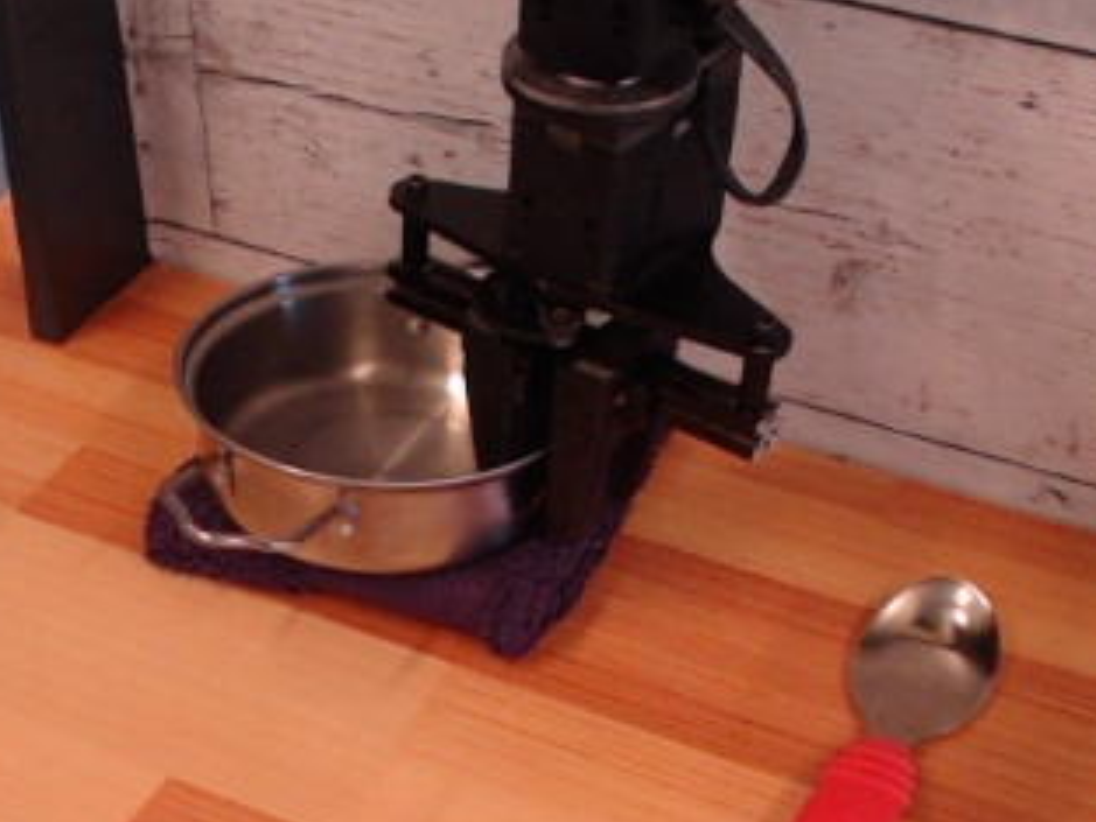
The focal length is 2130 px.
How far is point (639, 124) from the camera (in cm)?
42.1
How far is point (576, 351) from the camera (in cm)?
47.2
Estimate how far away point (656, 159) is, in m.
0.439
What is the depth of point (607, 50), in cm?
41.8
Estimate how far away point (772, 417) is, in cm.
45.5
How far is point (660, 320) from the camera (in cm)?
44.6
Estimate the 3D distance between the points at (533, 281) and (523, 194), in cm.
1.9
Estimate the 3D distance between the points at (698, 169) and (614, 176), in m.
0.032
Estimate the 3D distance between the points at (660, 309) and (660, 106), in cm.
4.4
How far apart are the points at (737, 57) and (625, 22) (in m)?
0.044
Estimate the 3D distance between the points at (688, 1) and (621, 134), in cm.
2.8
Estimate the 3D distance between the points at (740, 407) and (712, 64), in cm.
7.1
